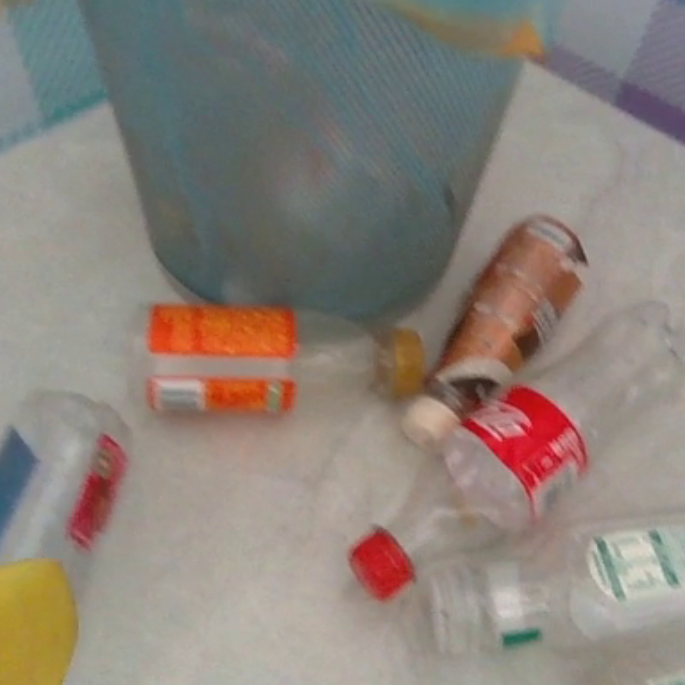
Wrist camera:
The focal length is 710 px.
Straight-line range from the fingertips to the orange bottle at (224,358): 28.6cm.
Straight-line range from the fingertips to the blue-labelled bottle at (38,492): 27.8cm.
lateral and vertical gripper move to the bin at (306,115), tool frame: 4.0cm to the left and 2.4cm up.
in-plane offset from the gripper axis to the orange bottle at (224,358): 9.1cm to the left and 9.9cm down.
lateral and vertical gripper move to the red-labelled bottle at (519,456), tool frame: 5.8cm to the right and 13.5cm down.
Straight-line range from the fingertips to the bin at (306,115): 24.3cm.
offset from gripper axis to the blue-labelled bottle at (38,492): 16.4cm to the left and 13.1cm down.
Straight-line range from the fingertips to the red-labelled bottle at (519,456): 26.2cm.
